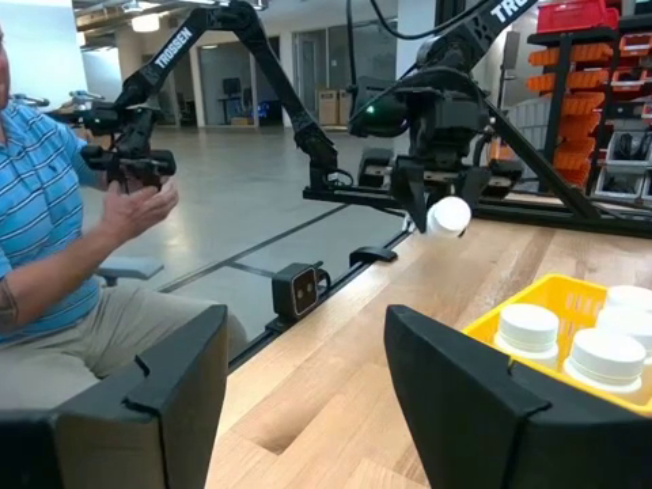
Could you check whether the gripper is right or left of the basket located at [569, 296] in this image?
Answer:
left
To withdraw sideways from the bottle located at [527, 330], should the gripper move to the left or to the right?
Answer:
left
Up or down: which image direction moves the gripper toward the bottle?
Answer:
down
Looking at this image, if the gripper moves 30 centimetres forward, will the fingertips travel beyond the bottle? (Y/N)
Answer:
Y
